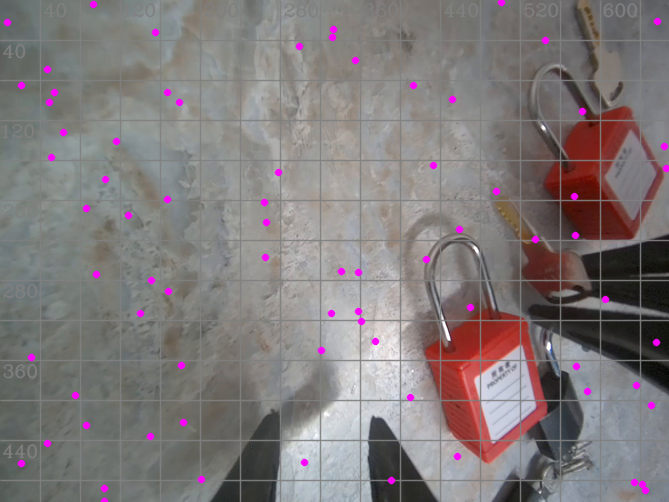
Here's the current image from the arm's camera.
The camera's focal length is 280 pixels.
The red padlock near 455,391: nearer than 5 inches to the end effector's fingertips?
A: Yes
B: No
A

